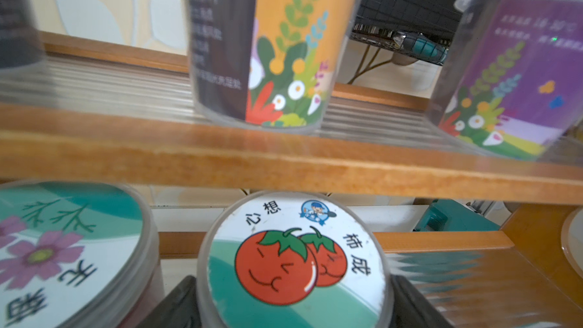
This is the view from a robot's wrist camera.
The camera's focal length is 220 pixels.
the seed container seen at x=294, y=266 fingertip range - 1.5 cm
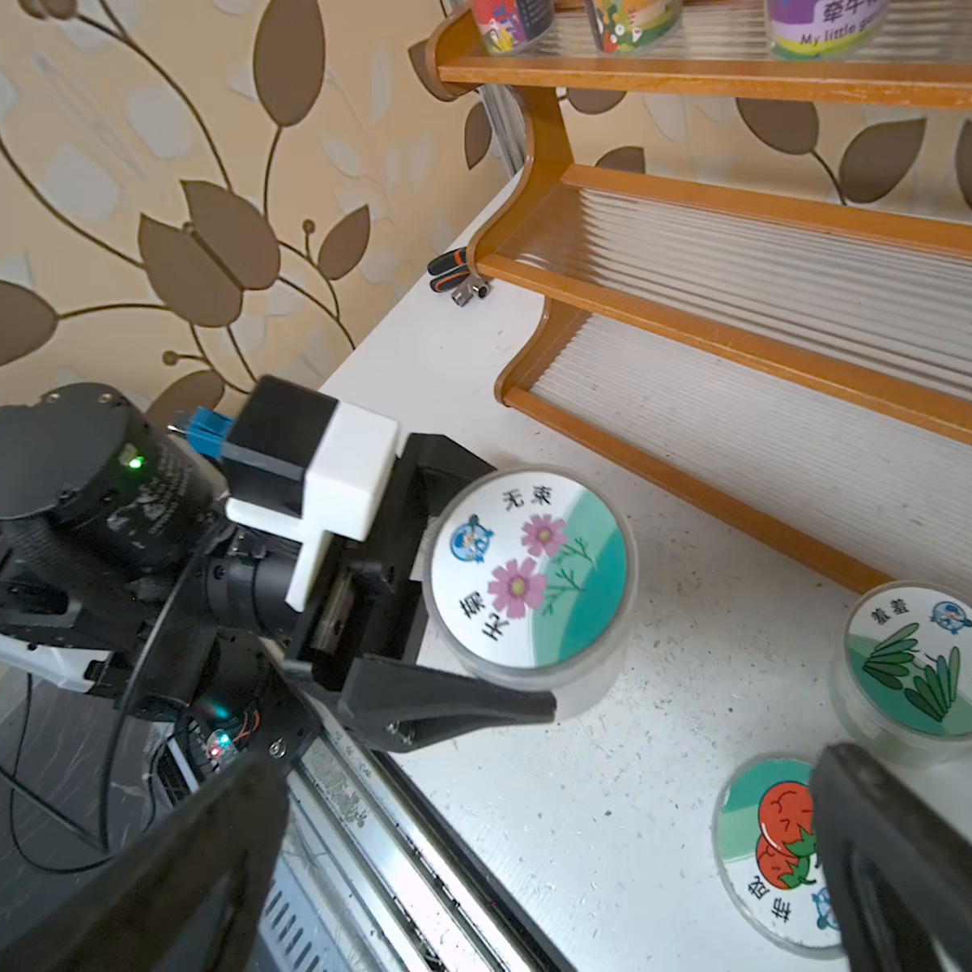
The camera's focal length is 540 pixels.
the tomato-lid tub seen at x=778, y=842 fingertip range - 25.3 cm
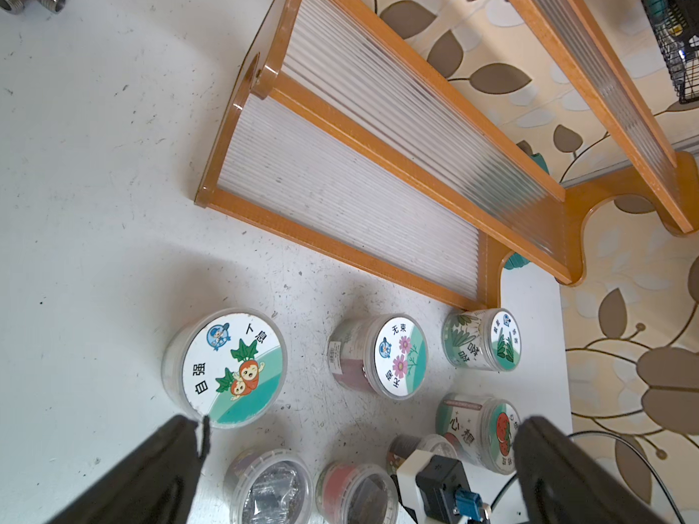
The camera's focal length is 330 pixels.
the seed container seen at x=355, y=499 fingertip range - 30.7 cm
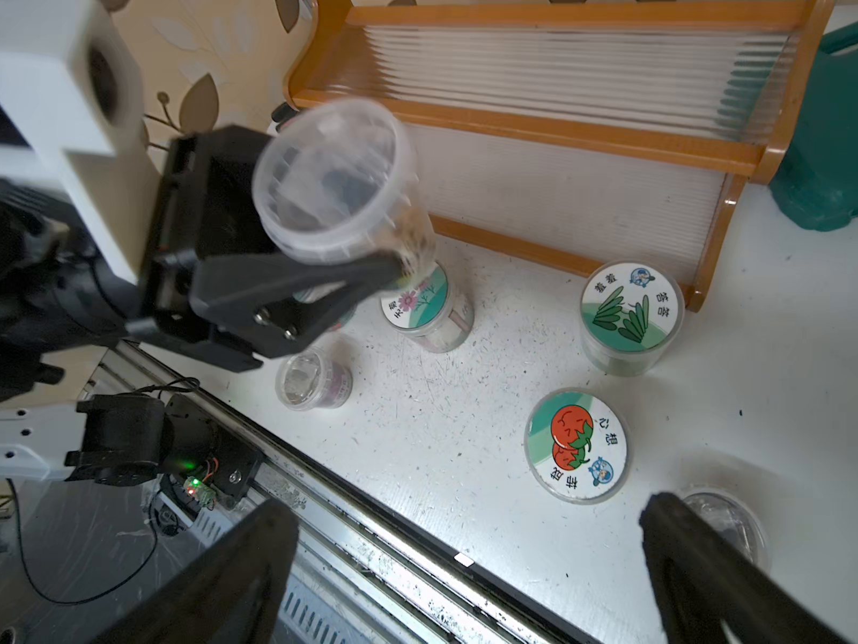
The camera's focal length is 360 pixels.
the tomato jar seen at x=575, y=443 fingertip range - 21.6 cm
